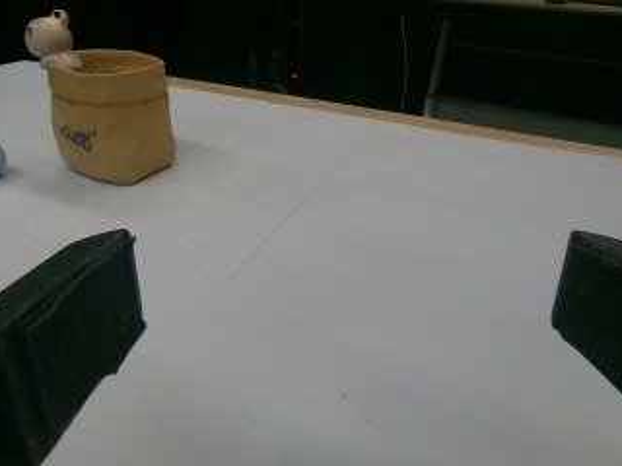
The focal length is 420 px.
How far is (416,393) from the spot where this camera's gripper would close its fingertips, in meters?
0.089

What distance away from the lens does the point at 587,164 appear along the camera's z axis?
14.95 inches

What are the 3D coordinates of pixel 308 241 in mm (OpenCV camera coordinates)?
(-2, 5, 253)

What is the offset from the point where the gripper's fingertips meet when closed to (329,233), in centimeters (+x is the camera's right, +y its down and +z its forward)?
(0.3, -0.6, 15.0)

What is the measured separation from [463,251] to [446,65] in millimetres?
1495

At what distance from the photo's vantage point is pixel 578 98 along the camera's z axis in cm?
146.1

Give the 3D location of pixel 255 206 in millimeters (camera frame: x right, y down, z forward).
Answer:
(-37, -18, 284)

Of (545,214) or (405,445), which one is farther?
(545,214)

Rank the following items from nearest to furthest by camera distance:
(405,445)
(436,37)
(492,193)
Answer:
1. (405,445)
2. (492,193)
3. (436,37)

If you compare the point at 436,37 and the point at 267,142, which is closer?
the point at 267,142

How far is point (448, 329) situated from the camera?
20.1 centimetres

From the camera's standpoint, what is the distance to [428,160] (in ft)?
1.198

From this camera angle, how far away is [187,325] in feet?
0.634

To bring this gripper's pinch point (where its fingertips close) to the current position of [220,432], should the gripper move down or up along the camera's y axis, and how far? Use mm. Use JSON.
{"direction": "down", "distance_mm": 66}

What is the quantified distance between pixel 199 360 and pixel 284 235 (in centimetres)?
10.0

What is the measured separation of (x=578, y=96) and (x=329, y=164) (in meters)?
1.499

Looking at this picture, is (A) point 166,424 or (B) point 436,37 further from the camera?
(B) point 436,37

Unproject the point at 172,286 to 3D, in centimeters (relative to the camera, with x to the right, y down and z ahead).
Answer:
(-7.0, 2.7, 21.4)

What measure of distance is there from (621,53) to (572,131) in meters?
0.268

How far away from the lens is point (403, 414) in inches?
6.39

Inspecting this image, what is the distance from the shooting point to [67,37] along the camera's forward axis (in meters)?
0.270

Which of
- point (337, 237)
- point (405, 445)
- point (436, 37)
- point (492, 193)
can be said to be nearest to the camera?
point (405, 445)

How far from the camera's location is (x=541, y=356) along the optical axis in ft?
0.624

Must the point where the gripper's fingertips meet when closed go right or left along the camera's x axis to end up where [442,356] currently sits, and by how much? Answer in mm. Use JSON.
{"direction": "right", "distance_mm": 50}

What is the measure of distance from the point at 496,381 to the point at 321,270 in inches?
3.92

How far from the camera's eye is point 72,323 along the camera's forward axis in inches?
2.57

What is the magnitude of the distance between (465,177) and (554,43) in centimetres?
142.9
